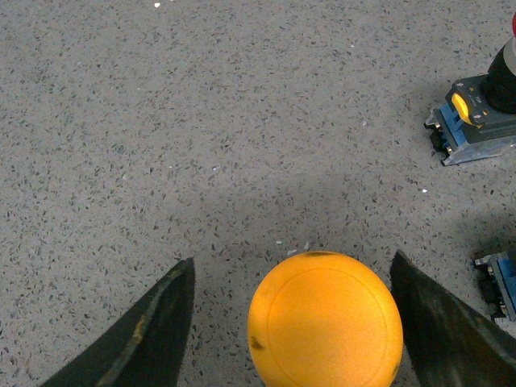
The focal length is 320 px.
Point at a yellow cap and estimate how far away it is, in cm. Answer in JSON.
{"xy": [325, 322], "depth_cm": 7.4}
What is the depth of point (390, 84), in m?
0.20
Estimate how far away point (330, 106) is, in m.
0.19
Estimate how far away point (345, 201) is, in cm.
16.8
